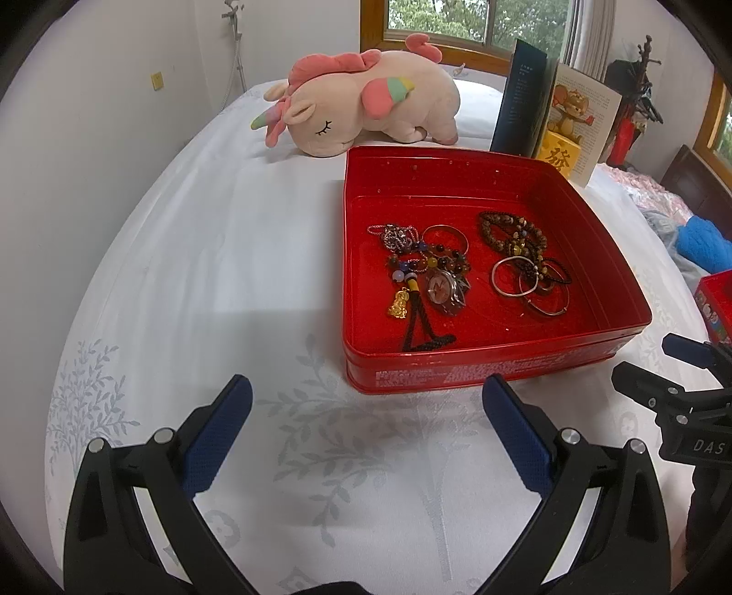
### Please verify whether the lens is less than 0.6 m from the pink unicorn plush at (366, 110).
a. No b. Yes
b

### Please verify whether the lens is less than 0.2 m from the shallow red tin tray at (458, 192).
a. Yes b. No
b

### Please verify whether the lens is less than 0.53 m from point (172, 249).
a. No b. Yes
b

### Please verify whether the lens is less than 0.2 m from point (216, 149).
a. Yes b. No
b

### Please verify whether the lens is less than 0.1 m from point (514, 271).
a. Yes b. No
b

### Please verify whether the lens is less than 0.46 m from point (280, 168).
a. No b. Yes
b

